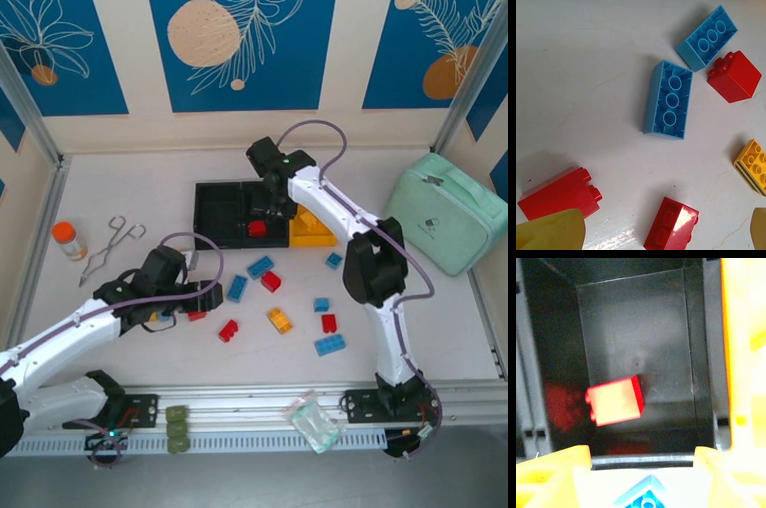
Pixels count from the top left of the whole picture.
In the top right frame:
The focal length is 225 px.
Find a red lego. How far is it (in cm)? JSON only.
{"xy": [671, 231], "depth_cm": 17.8}
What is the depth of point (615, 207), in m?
0.189
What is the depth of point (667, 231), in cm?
18.2
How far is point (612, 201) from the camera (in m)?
0.188
